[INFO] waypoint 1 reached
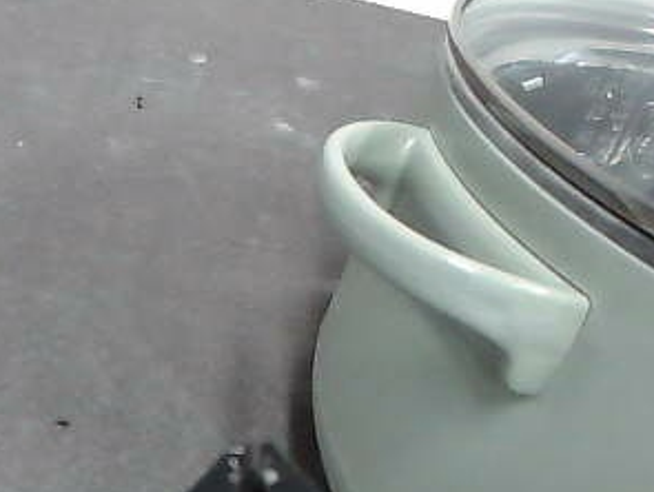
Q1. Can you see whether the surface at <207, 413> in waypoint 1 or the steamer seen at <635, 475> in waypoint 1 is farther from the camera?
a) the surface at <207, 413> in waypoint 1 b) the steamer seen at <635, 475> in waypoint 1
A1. a

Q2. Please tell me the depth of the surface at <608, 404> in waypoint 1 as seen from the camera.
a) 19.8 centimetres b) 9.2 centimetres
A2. a

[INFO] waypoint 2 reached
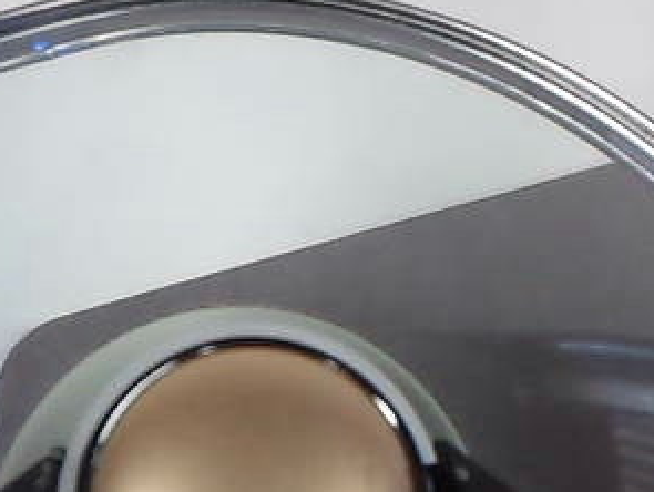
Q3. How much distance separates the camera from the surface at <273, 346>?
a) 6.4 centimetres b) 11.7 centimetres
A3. b

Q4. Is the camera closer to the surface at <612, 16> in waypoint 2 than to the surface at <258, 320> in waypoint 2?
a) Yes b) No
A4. b

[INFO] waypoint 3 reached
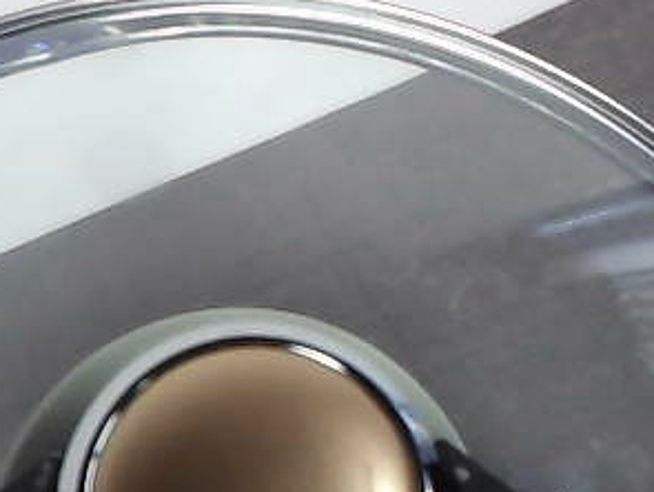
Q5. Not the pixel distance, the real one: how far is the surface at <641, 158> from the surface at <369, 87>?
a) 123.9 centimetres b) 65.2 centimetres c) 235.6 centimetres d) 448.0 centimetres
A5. b

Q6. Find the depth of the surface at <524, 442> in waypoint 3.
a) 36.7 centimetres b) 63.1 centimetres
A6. b

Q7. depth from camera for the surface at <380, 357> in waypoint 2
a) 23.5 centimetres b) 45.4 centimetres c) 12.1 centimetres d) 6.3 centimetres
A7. c

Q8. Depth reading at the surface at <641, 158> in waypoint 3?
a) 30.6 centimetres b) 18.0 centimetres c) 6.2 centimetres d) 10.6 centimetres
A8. b

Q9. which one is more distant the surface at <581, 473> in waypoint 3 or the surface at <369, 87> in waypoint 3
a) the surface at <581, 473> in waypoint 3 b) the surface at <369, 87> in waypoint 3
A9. b

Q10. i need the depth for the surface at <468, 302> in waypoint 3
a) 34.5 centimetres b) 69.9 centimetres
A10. b

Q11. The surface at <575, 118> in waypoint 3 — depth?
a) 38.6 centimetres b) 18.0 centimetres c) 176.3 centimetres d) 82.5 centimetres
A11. b

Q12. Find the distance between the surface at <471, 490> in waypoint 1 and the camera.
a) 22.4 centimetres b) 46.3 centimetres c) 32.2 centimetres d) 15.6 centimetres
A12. a

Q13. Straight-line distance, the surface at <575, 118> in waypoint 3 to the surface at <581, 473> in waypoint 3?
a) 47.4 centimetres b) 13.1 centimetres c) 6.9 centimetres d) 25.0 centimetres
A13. a

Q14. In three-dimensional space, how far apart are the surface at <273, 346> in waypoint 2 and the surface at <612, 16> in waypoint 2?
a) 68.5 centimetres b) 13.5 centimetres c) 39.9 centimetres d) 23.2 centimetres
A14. a

